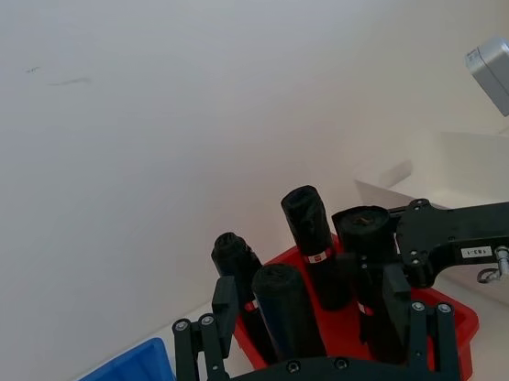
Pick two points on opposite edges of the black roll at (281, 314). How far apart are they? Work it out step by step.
Physical span ≈ 3.9 cm
Opposite edges: (264, 321), (311, 304)
Apparent span = √((311 − 264)² + (321 − 304)²) = 50 px
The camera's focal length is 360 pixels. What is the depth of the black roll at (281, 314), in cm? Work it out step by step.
Depth = focal length × physical span ÷ apparent span = 360 × 3.9 ÷ 50 = 28.1 cm
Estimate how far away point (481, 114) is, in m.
0.778
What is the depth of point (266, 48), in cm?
51.6
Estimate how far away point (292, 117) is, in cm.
55.6
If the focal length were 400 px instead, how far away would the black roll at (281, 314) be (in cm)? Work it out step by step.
Depth = focal length × physical span ÷ apparent span = 400 × 3.9 ÷ 50 = 31.2 cm
